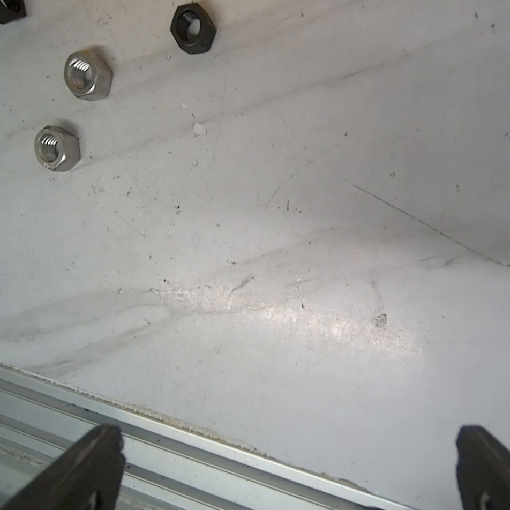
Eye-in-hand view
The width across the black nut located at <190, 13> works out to 2 cm.
